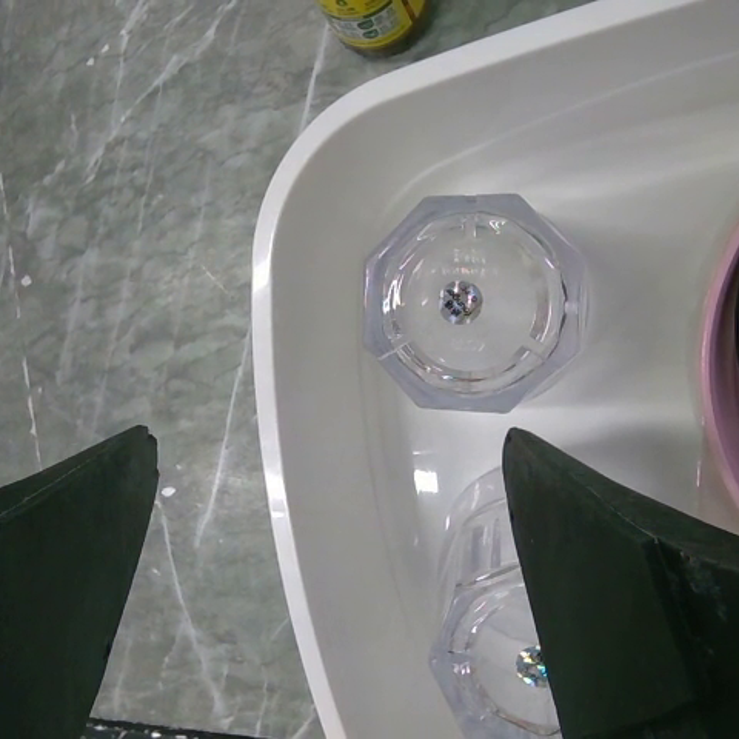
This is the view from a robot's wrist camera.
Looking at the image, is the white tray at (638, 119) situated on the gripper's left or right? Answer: right
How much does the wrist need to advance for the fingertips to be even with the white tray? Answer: around 0.131 m
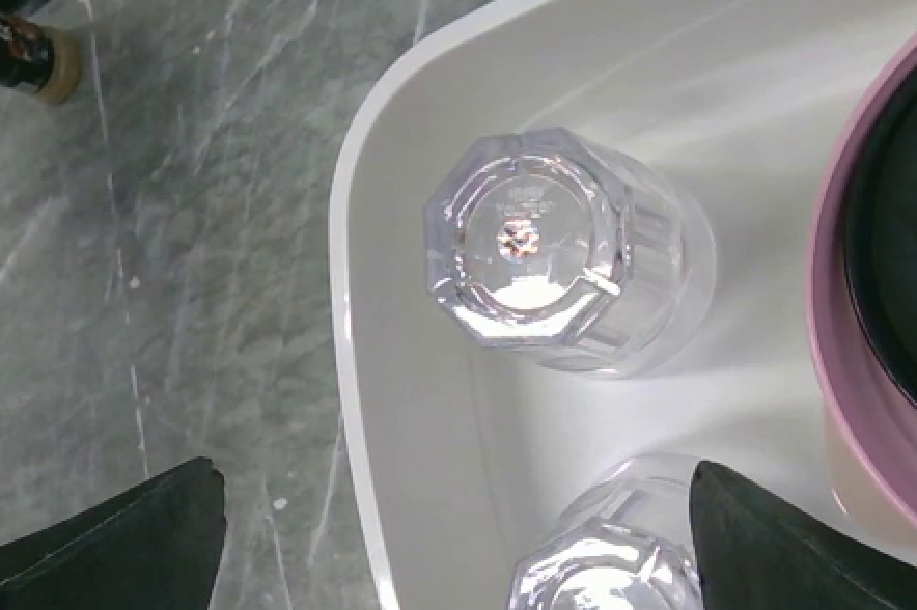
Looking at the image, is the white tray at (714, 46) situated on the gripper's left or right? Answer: right
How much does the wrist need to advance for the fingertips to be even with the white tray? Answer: around 0.180 m
